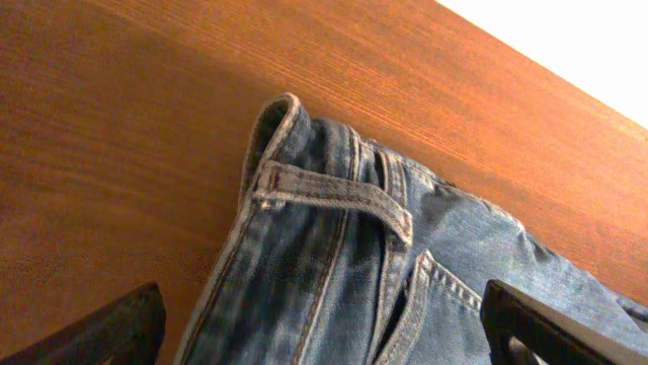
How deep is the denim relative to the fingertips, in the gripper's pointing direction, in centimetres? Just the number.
6.2
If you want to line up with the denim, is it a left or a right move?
right
